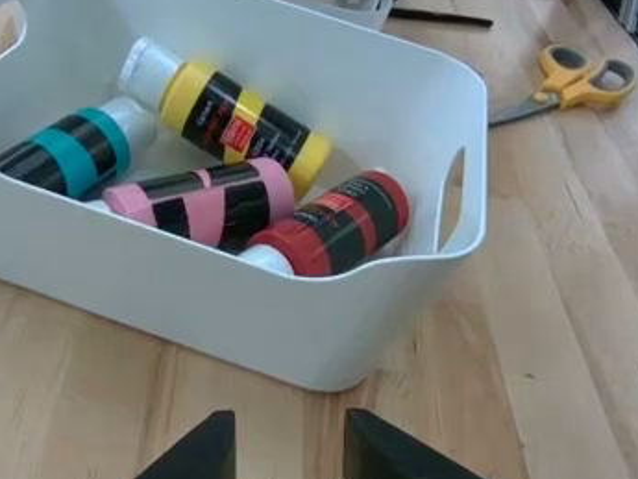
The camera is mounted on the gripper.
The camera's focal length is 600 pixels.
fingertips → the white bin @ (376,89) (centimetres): 20.1
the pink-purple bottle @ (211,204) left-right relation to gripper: left
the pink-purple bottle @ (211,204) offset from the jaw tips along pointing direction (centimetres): 13.5
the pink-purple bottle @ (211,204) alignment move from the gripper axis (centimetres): 2.1 left, 2.1 up
